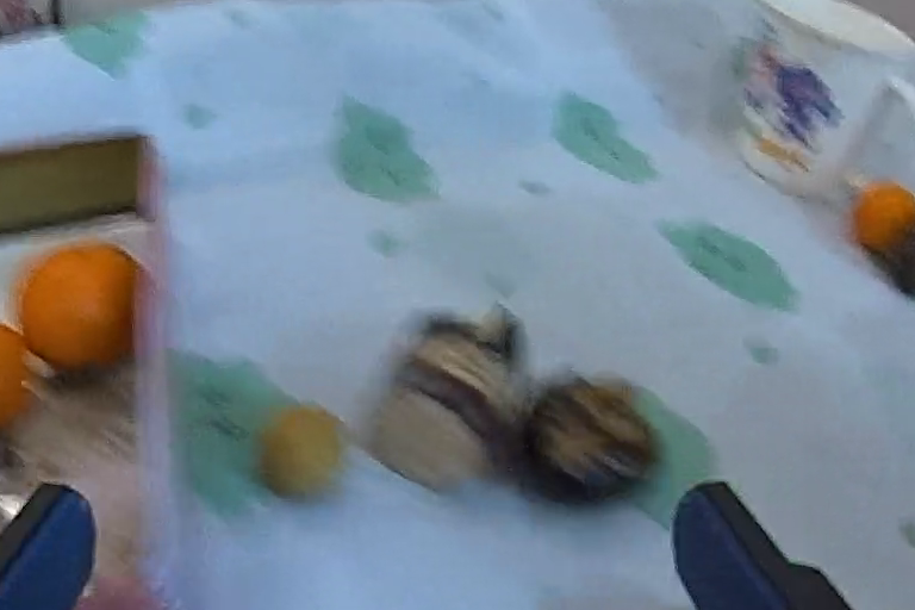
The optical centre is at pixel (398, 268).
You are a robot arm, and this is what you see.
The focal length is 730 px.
Q: Determine the 3D coordinates of the white mug in the camera frame, defined as x right, y down, z forward, and express them in millimeters.
A: (221, -96, 312)
